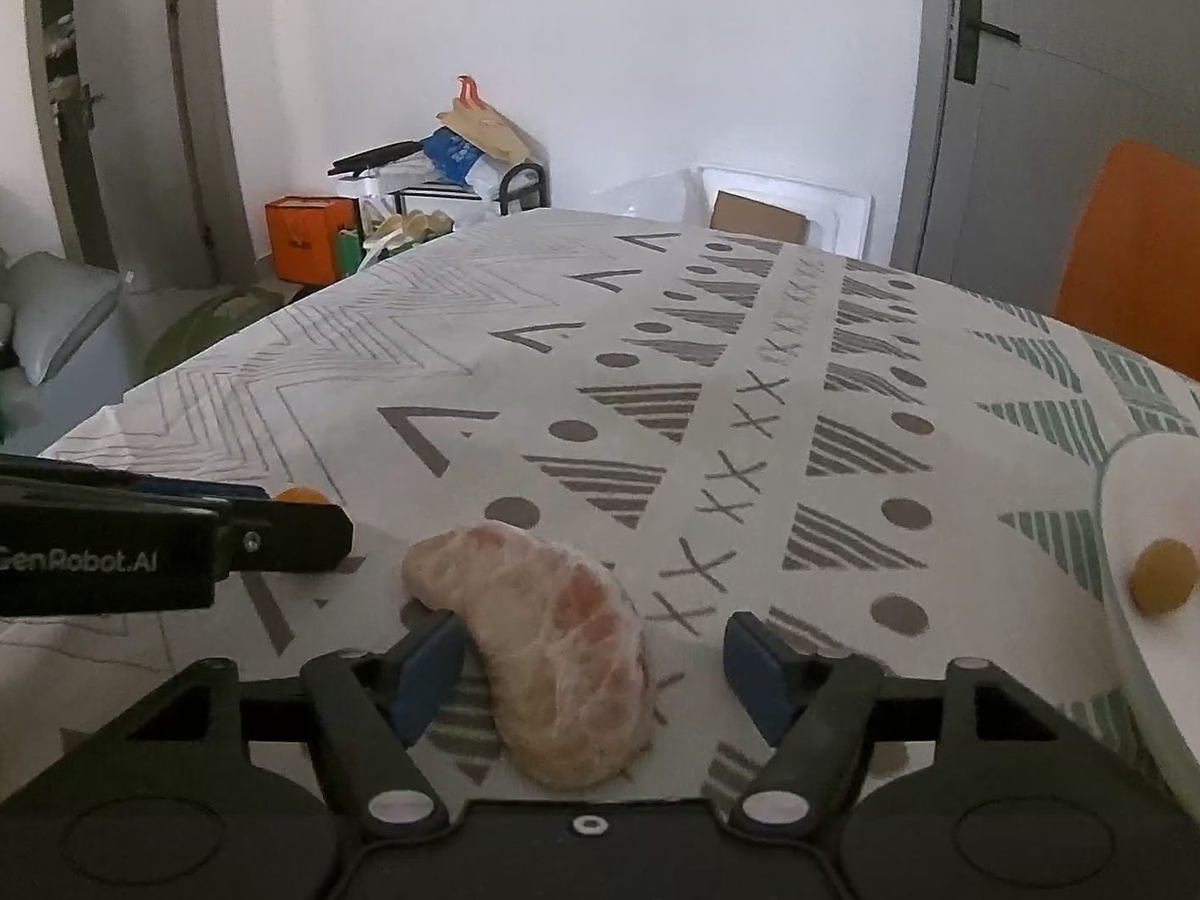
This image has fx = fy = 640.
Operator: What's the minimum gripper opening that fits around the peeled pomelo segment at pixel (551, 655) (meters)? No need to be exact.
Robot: Just about 0.04 m.
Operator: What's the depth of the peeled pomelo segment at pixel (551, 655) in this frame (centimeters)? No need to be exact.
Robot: It's about 13 cm away.
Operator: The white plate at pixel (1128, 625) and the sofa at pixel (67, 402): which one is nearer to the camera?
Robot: That would be the white plate.
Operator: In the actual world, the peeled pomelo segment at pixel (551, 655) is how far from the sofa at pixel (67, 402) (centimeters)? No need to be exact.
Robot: I get 156 cm.
